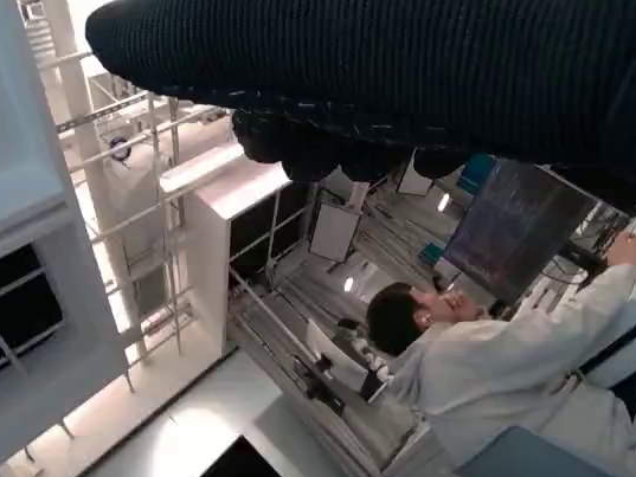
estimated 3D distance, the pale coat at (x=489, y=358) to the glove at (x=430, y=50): 1.09 meters
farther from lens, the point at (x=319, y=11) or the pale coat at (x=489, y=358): the pale coat at (x=489, y=358)
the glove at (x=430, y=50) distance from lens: 0.06 meters
